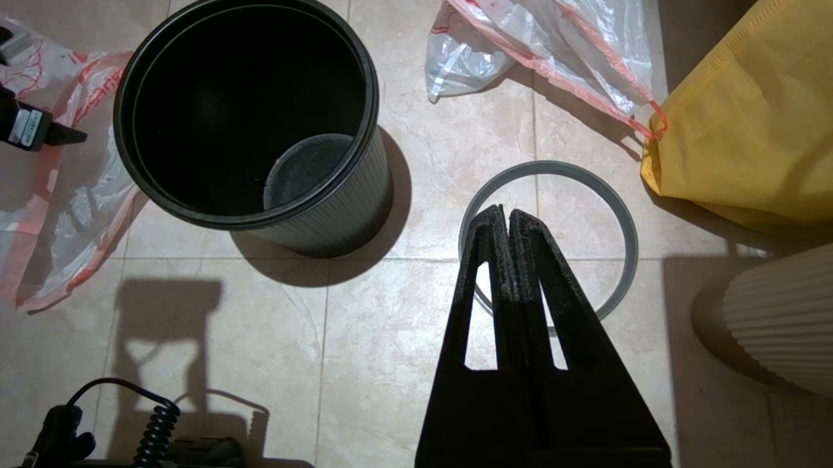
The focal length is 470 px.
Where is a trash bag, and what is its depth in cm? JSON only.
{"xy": [564, 23], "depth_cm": 59.5}
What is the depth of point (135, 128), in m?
0.460
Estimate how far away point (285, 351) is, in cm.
64.3
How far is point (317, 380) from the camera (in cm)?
63.3
